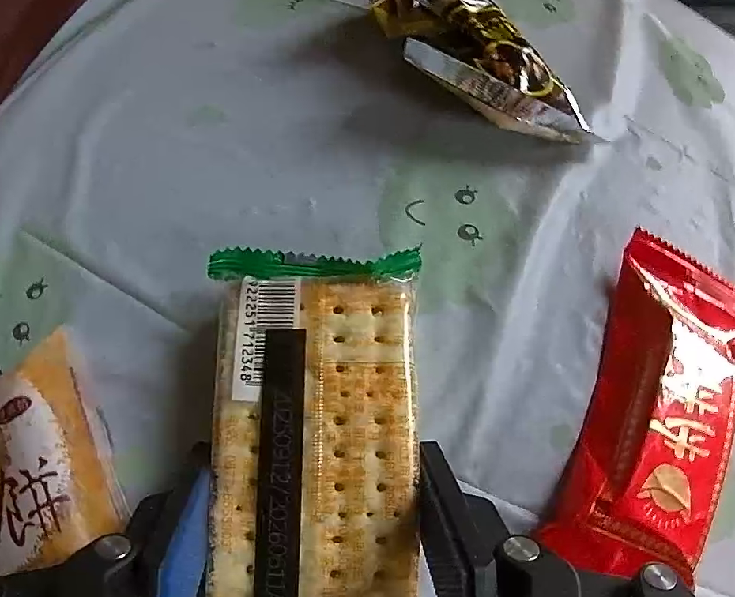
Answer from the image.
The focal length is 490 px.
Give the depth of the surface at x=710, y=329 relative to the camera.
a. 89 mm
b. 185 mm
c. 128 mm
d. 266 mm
c. 128 mm
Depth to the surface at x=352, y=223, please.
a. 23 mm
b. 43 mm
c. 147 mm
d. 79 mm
c. 147 mm
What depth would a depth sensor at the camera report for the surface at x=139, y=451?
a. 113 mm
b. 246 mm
a. 113 mm
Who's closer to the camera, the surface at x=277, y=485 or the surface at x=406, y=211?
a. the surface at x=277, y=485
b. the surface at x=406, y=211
a. the surface at x=277, y=485
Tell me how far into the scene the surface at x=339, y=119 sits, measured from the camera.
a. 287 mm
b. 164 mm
b. 164 mm
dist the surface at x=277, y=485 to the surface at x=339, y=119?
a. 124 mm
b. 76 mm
a. 124 mm
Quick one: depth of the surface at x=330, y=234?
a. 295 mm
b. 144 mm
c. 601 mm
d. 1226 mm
b. 144 mm
